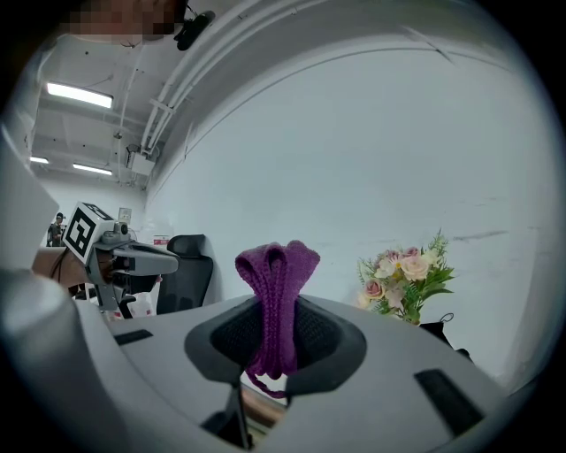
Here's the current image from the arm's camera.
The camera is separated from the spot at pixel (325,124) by 46.9 centimeters.
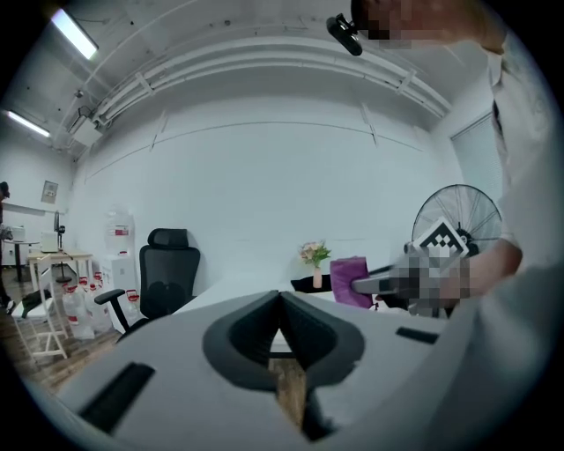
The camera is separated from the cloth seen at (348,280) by 22.2 centimeters.
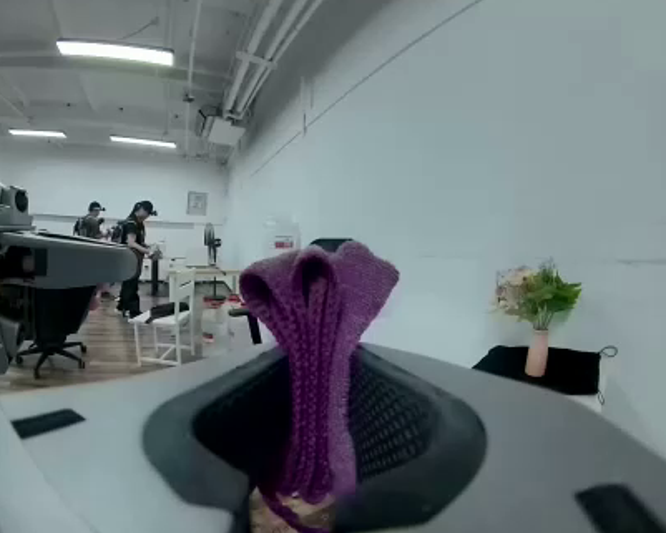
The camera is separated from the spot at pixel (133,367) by 175.3 centimeters.
